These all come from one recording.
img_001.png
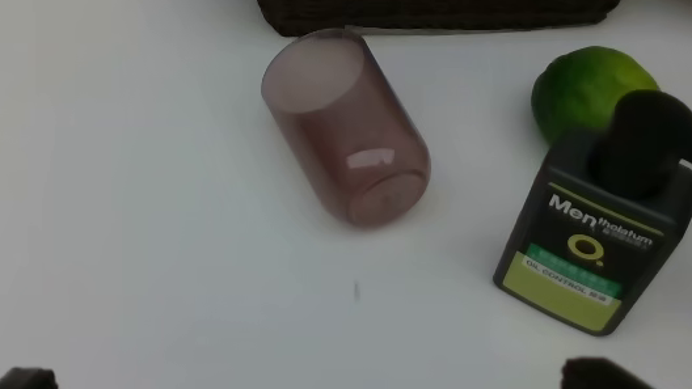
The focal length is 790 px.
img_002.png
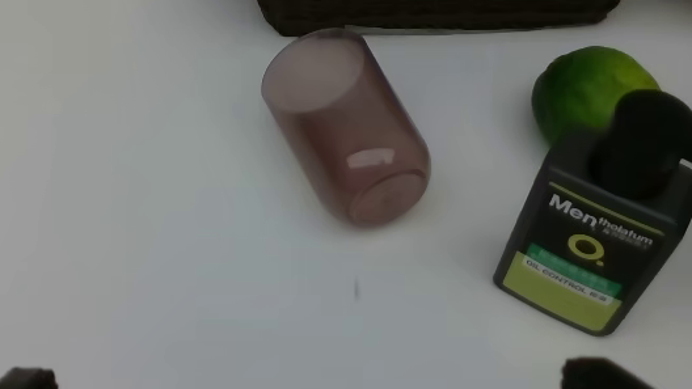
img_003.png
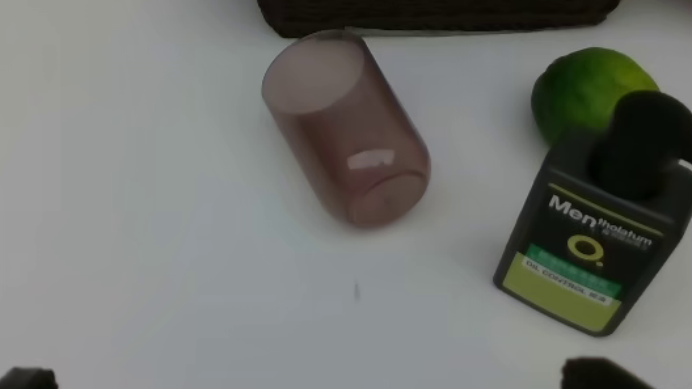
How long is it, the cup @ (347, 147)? Approx. 11.3 cm.
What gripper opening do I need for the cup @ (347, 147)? Approx. 6.1 cm.
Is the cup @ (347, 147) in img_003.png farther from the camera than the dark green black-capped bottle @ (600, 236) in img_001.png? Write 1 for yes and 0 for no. 1
